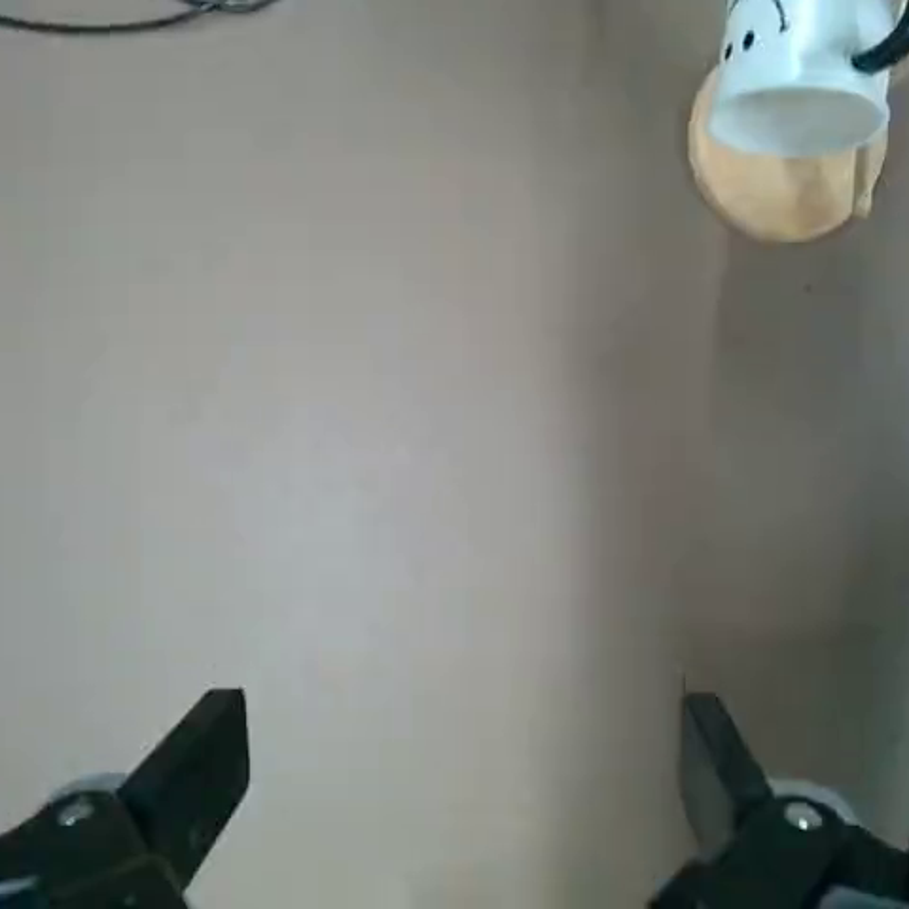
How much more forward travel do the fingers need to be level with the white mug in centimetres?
approx. 23.7 centimetres
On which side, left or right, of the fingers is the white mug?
right
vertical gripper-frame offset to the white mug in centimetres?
up by 22.1 centimetres
